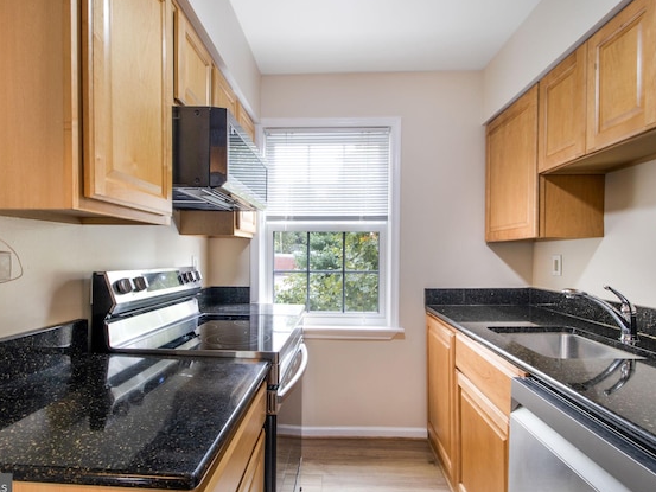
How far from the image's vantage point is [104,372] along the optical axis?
0.97m

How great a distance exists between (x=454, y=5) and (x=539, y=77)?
55 cm

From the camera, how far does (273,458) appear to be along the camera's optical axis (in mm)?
1169

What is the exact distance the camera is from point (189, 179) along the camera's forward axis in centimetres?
114

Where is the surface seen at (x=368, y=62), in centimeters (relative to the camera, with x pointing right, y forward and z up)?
(25, 223, 116)

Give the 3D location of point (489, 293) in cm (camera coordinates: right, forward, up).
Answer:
(105, 234, -31)

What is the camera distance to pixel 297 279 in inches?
96.7

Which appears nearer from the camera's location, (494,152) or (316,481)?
(316,481)

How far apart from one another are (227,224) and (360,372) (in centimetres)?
132

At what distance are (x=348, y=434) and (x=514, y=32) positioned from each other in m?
2.59

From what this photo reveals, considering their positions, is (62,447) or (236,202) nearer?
(62,447)

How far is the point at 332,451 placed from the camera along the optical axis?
7.13ft

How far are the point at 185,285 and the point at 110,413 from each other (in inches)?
41.0

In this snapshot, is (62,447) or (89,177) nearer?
(62,447)

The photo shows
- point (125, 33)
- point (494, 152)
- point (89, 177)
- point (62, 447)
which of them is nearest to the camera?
point (62, 447)

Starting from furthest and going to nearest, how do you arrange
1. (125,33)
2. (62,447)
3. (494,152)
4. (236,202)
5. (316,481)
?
(494,152) > (316,481) > (236,202) > (125,33) > (62,447)

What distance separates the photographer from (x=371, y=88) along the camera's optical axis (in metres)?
2.36

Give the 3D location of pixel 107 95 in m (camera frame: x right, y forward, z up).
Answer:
(-0.51, 0.78, 0.35)

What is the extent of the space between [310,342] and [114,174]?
178 centimetres

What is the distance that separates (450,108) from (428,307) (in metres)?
1.32

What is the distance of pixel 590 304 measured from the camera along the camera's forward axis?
6.02 feet

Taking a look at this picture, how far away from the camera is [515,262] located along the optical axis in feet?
7.75

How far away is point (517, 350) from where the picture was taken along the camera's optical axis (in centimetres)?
128
